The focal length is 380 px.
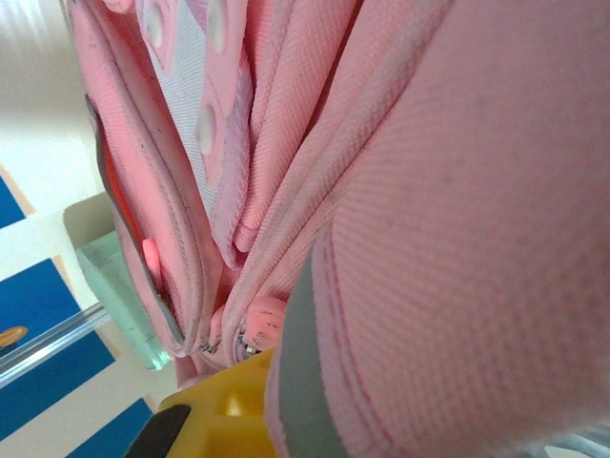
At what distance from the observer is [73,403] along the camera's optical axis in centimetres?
81.2

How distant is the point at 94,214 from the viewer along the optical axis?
2.310 ft

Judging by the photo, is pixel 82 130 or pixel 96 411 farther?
pixel 96 411

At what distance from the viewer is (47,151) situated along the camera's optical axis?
0.55 metres

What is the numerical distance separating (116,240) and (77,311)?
0.36 meters

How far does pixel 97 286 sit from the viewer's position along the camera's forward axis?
688 mm

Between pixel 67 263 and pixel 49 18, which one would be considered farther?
pixel 67 263

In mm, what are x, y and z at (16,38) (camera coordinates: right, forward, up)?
(-327, 425, 217)

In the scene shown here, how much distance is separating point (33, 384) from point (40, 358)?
0.175 ft

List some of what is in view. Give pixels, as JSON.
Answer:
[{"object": "grey strip", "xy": [300, 363]}]

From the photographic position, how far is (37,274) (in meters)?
0.71

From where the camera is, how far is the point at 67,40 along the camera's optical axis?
46.0 centimetres

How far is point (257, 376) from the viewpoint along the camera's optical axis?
7.4cm

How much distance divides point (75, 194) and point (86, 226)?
93 mm

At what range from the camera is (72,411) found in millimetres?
802

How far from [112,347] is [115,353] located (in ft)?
0.05

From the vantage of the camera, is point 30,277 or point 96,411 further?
point 96,411

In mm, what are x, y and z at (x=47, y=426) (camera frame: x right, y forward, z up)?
(-537, 778, -415)
